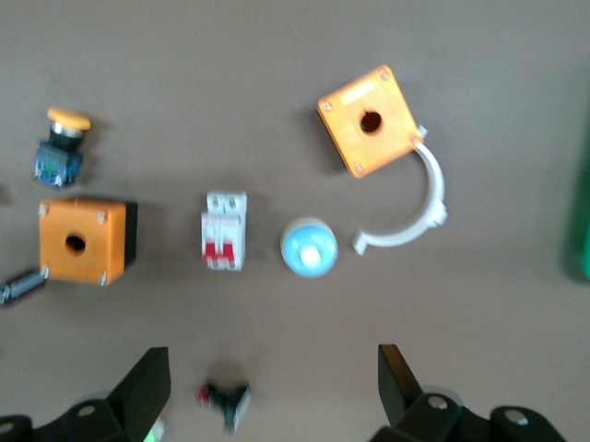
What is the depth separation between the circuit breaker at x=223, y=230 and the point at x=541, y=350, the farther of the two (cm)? 10 cm.
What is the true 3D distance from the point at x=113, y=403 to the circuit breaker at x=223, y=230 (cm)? 24 cm.
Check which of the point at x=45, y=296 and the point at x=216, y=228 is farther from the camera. The point at x=45, y=296.
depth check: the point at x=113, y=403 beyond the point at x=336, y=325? No.
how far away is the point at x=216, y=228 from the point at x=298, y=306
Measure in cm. 15 cm.
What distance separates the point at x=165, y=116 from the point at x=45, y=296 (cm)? 27 cm.
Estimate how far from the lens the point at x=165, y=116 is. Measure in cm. 39 cm.
